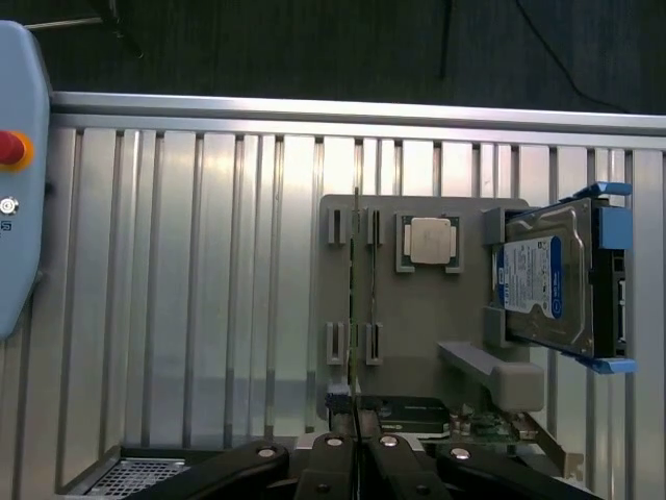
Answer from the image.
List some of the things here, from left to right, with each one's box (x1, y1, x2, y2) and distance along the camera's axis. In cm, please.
1. metal mesh tray: [56, 446, 220, 500], 35.8 cm
2. green circuit board: [422, 411, 521, 445], 33.3 cm
3. hard drive: [493, 198, 631, 358], 28.5 cm

